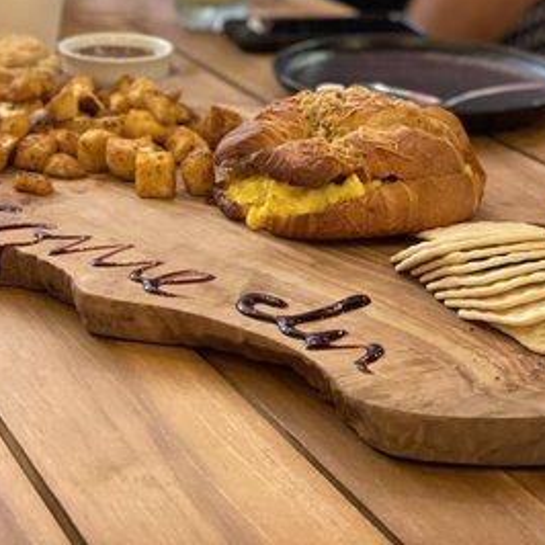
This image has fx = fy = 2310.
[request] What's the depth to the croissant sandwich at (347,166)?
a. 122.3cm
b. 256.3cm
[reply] a
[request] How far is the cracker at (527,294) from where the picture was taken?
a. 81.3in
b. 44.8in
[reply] b
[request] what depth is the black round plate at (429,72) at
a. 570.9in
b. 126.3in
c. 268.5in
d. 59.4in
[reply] d
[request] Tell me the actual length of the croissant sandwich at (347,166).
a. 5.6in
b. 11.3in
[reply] a
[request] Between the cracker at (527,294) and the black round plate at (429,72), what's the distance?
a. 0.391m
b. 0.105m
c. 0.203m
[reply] a
